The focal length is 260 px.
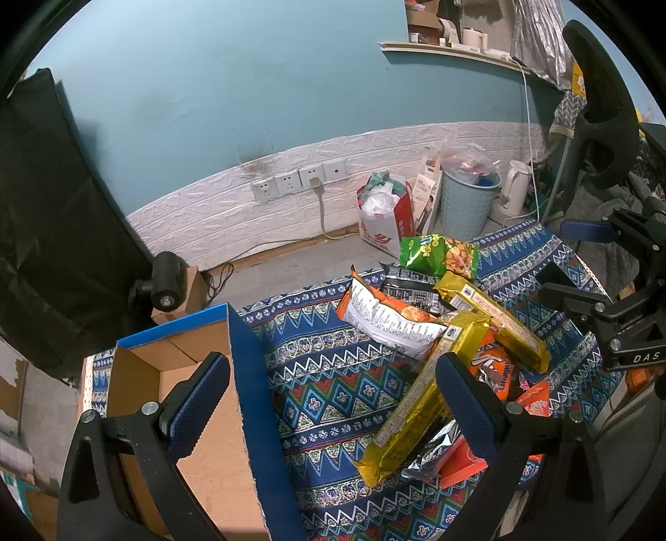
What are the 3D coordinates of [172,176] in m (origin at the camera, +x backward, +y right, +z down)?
(-0.682, -0.526, -0.347)

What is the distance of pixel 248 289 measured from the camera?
952mm

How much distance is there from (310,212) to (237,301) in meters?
0.439

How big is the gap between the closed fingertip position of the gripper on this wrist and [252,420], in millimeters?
157

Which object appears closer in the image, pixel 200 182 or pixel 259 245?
pixel 200 182

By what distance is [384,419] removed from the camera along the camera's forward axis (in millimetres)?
281

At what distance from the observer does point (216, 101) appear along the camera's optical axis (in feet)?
1.825

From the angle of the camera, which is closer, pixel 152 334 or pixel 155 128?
pixel 152 334

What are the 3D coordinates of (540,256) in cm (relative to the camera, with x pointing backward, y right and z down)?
(-39.2, 43.0, -5.0)

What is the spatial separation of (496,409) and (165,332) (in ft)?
1.218

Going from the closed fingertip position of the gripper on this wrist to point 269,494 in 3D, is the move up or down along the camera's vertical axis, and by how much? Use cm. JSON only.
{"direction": "down", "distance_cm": 16.0}

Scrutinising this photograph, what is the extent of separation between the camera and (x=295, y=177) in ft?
2.712

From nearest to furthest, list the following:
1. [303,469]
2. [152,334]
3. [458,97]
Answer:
[303,469] < [152,334] < [458,97]

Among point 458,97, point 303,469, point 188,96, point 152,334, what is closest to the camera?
point 303,469

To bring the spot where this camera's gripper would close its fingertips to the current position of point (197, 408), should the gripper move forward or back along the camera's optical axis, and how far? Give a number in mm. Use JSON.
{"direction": "back", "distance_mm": 56}

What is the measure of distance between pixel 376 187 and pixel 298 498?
843 mm

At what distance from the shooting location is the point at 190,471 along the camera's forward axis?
0.816 feet

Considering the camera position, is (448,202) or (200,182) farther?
(448,202)

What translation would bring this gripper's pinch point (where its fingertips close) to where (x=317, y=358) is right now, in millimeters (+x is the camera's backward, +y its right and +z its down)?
(-206, -17, 70)

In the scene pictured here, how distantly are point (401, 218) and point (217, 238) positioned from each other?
2.244 feet

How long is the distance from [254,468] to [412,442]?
0.160 m

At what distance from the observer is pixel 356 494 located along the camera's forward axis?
0.213 meters

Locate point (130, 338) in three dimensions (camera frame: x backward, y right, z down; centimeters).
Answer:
(-29.1, -30.4, 8.8)

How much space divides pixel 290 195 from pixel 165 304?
1.962ft

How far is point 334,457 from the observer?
0.804 ft

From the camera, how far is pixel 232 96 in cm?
56.0

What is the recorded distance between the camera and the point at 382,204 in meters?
0.759
